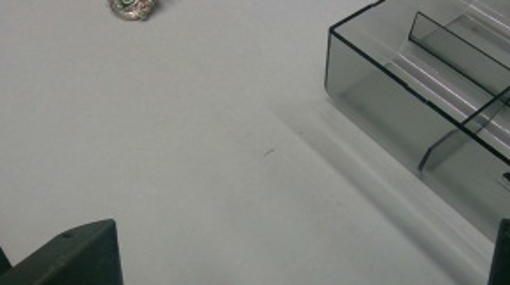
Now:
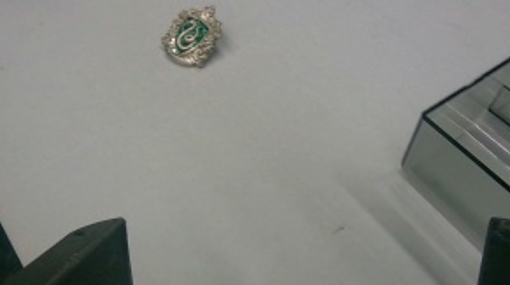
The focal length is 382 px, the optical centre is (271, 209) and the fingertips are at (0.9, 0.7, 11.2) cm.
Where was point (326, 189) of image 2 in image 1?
[258, 117]
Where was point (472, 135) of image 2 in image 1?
[400, 66]
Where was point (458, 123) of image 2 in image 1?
[380, 51]
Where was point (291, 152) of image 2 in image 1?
[227, 89]
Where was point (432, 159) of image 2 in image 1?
[361, 87]
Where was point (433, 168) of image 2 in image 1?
[361, 94]
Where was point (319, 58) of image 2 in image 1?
[257, 6]
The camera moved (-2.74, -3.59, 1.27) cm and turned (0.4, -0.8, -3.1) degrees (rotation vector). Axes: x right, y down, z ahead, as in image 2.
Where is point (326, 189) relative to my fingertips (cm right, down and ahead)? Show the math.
Match in image 1: (258, 117)
Lens distortion: small
Corrected for the turn = (258, 117) rotated by (-0.4, 0.8, 3.1) degrees = (268, 119)
Shift in y = 119 − 189 = -70 px
Pixels from centre = 119 − 209 = -90 px
Depth = (focal length × move down − pixels from centre × move ahead) / shift = (382 × (-3.59) − (-90) × 1.27) / (-70) = (-1371.38 − (-114.3)) / (-70) = -1257.08 / (-70) = 18.0 cm
Right of the camera = (x − centre x) × depth / focal length = (326 − 271) × 18.0 / 382 = 2.6 cm
Down from the camera = (y − centre y) × depth / focal length = (189 − 209) × 18.0 / 382 = -0.9 cm
Offset = (right, down, depth) − fingertips = (2.6, -0.9, 18.0) − (0.9, 0.7, 11.2) = (1.7, -1.6, 6.8) cm
Between the fingers? no
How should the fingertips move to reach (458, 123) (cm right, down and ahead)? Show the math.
Match in image 1: (380, 51)
Lens distortion: small
Corrected for the turn = (380, 51) rotated by (-0.4, 0.8, 3.1) degrees = (394, 60)
Shift in x = 394 − 458 = -64 px
Pixels from centre = 394 − 271 = 123 px
Depth = (focal length × move right − pixels from centre × move ahead) / shift = (382 × (-2.74) − 123 × 1.27) / (-64) = (-1046.68 − 156.21) / (-64) = -1202.89 / (-64) = 18.8 cm
Right of the camera = (x − centre x) × depth / focal length = (458 − 271) × 18.8 / 382 = 9.2 cm
Down from the camera = (y − centre y) × depth / focal length = (123 − 209) × 18.8 / 382 = -4.2 cm
Offset = (right, down, depth) − fingertips = (9.2, -4.2, 18.8) − (0.9, 0.7, 11.2) = (8.3, -4.9, 7.6) cm
Between the fingers? no
